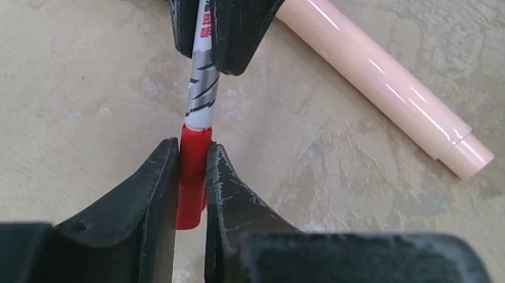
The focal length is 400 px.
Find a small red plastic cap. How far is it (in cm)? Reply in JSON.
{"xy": [195, 142], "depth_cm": 14.2}
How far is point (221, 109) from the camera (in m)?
0.285
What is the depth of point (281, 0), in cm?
13.0
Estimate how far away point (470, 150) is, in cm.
24.7
